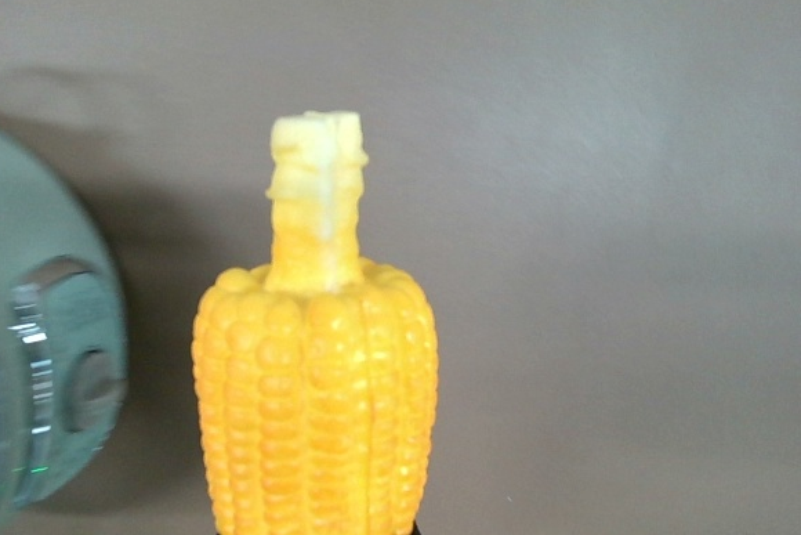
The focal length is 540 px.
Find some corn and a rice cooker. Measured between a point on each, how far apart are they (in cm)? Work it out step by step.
Corn: at (318, 361), depth ≈ 9.2 cm
Rice cooker: at (20, 303), depth ≈ 21.7 cm
Difference in the image plane ≈ 13.3 cm
Depth difference = 21.7 - 9.2 = 12.5 cm
Distance = sqrt(difference in the image plane^2 + depth difference^2) = sqrt(13.3^2 + 12.5^2) = 18.3 cm
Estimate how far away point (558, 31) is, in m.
0.291
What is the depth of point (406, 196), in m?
0.315
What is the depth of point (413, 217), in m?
0.318
